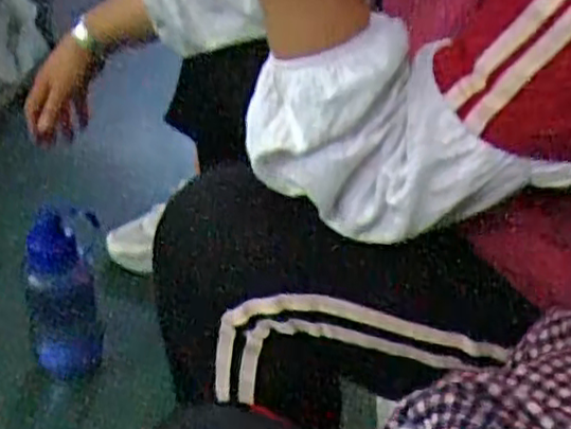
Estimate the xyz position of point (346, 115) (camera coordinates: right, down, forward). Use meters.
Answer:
(0.036, -0.058, 0.439)

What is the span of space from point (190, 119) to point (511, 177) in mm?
612

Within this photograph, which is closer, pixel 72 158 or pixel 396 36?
pixel 396 36

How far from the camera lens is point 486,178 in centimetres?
45.3

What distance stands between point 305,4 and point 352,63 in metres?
0.06

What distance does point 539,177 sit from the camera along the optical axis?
0.48 m

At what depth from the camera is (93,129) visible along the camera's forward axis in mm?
1038

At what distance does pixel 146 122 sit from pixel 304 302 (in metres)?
0.59

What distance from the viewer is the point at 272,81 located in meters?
0.46

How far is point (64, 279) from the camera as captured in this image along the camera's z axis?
90.9cm

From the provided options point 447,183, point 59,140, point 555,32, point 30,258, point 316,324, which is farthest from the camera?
point 59,140

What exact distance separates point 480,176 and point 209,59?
501 millimetres

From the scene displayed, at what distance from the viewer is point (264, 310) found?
1.637 feet

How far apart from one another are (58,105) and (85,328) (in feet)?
1.00

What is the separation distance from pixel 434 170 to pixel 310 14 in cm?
13.0

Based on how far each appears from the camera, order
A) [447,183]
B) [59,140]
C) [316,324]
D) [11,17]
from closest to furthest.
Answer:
[447,183] < [316,324] < [59,140] < [11,17]

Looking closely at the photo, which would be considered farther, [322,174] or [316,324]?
[316,324]

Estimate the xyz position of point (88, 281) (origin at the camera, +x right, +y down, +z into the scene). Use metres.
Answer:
(-0.248, 0.084, 0.923)

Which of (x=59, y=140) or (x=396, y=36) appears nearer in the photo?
(x=396, y=36)

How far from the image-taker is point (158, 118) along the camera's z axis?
100.5cm

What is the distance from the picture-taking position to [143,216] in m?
1.16

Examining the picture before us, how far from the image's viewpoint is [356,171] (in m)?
0.46

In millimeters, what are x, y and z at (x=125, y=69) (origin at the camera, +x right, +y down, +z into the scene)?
(-201, -182, 932)
